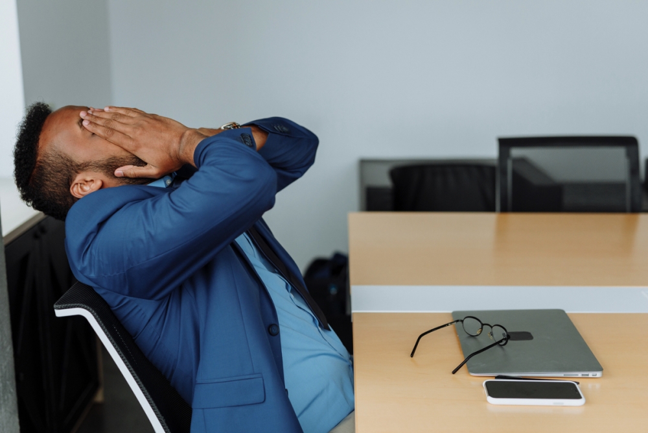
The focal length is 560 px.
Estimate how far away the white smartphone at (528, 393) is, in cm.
96.3
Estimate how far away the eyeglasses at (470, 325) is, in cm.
117.8
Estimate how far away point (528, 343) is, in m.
1.115
